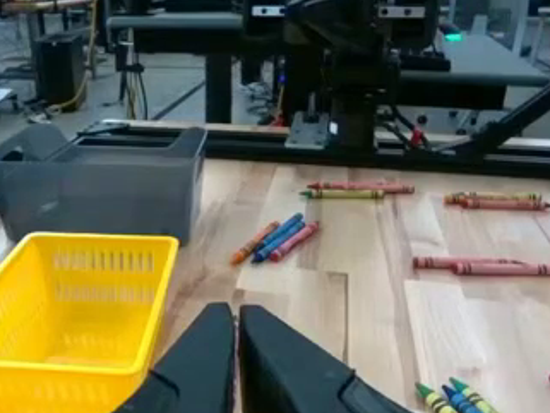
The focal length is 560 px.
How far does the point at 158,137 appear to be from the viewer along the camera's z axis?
0.780 metres

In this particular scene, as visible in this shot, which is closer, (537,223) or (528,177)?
(537,223)

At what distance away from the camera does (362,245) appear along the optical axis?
1.720 ft

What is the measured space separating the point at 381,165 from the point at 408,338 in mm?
364

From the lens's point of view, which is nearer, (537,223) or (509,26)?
(537,223)

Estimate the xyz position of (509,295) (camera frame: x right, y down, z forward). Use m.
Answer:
(0.178, 0.070, 0.457)

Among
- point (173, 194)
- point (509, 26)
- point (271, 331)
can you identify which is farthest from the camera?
point (509, 26)

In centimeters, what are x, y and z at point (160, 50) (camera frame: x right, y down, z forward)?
(-23.0, -30.9, 109.2)

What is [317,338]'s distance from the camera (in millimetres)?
389

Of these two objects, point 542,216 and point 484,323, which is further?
point 542,216

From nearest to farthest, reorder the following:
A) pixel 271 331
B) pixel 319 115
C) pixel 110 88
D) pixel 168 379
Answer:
pixel 168 379 < pixel 271 331 < pixel 319 115 < pixel 110 88

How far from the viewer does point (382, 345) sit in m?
0.386

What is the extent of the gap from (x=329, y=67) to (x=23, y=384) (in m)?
0.524

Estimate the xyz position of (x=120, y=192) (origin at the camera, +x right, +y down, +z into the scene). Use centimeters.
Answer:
(-13.4, -1.2, 46.9)

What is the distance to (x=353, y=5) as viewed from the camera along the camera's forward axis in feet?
1.689

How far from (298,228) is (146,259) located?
187 mm

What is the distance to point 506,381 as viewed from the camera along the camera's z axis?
0.361 meters

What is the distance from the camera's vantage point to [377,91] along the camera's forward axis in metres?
0.698

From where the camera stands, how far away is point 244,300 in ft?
1.402

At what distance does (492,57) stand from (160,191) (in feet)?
2.975

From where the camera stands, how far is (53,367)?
0.251 m

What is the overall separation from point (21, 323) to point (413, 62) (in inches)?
33.19

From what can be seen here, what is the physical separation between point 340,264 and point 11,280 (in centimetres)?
27.1
